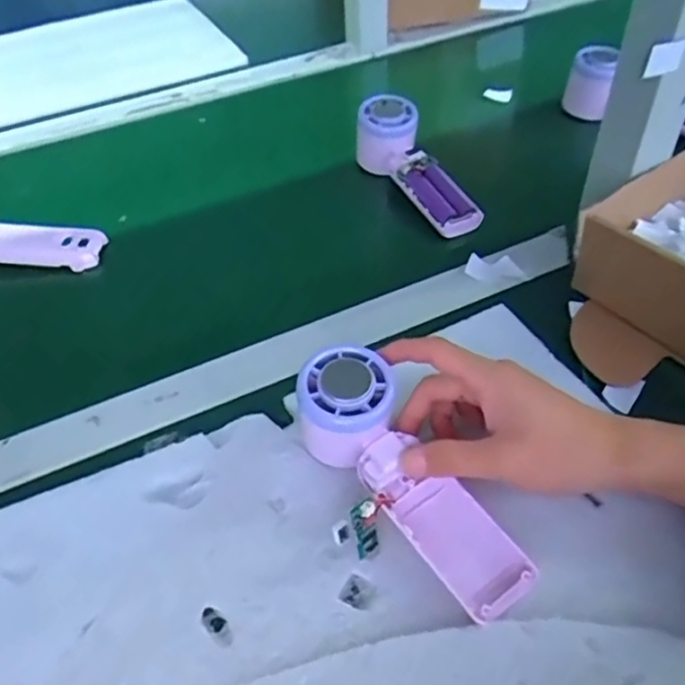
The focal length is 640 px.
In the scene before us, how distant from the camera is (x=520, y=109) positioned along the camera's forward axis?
0.879 metres

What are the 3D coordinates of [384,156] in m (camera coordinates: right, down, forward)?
(0.039, -0.173, 0.600)

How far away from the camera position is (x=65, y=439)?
42.2 centimetres

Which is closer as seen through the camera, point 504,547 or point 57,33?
point 504,547

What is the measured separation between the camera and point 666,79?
439mm

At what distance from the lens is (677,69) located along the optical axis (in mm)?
432

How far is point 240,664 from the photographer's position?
316mm

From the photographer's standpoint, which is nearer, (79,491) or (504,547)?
(504,547)

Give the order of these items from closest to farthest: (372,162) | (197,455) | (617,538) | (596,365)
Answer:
(617,538), (197,455), (596,365), (372,162)

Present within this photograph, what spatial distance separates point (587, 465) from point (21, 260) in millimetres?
473

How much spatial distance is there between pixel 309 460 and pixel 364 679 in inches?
5.04

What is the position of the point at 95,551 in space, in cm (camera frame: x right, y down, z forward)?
(-13.8, 11.7, 35.8)

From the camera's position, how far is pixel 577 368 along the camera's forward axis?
43.4 centimetres

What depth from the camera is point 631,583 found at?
33.3 centimetres

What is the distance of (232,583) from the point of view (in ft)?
1.138

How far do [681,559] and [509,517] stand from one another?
0.091 metres

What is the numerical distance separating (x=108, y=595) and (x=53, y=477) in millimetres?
98

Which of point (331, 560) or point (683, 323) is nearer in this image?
point (331, 560)

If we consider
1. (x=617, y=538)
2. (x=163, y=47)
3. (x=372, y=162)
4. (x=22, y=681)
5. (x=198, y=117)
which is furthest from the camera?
(x=163, y=47)

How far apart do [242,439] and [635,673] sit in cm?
24.4

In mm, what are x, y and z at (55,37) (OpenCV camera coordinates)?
(-371, -394, 832)

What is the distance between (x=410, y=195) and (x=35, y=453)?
0.367 m

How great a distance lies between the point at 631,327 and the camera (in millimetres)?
467
